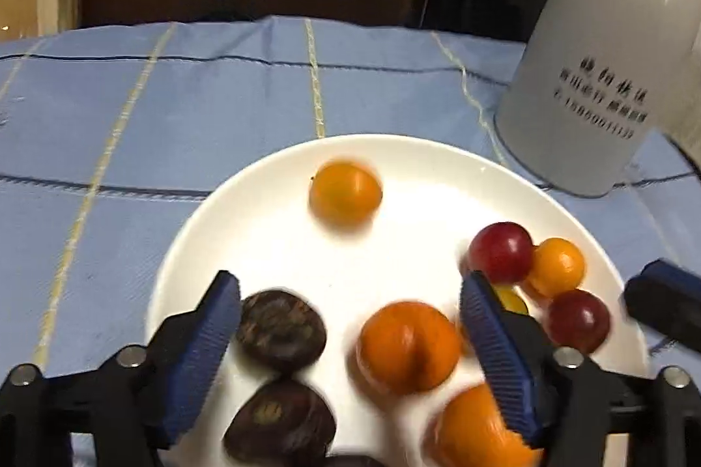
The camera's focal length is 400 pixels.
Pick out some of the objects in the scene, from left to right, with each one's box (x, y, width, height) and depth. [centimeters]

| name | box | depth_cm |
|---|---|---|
| dark brown mushroom | [237, 289, 89, 86] | 15.5 |
| orange fruit | [309, 161, 73, 68] | 21.6 |
| orange fruit | [356, 301, 105, 94] | 14.7 |
| red tomato | [466, 222, 68, 63] | 20.1 |
| orange fruit | [524, 238, 62, 60] | 20.2 |
| red tomato | [545, 289, 66, 66] | 17.0 |

